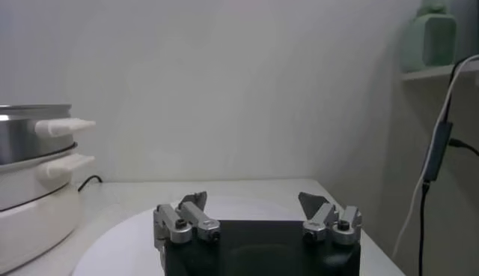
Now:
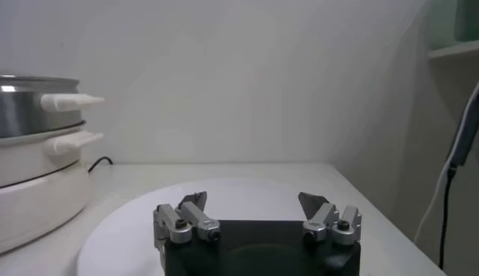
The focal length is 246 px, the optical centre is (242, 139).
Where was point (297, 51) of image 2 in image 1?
[281, 73]
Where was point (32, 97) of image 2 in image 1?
[26, 124]
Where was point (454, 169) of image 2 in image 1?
[428, 184]
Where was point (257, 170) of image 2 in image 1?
[244, 187]
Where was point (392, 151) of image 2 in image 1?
[373, 167]
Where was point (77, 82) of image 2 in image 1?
[69, 106]
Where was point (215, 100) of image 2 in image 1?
[203, 118]
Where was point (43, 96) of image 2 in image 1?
[36, 123]
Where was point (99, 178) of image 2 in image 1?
[89, 197]
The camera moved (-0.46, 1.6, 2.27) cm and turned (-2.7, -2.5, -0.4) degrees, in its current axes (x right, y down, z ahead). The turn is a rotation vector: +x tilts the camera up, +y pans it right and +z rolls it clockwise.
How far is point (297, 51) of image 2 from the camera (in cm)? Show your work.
Same point in image 1: (281, 73)
Lens distortion: small
Corrected for the turn = (281, 73) rotated by (2.7, 2.5, 0.4) degrees = (293, 60)
Disparity in y = 60 - 51 = 9 px, too small to triangulate
Depth by eye ≈ 61.6 cm
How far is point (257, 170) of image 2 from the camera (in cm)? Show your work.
Same point in image 1: (244, 187)
Lens distortion: small
Corrected for the turn = (244, 187) rotated by (2.7, 2.5, 0.4) degrees = (254, 175)
Disparity in y = 175 - 170 = 5 px, too small to triangulate
Depth by eye ≈ 61.5 cm
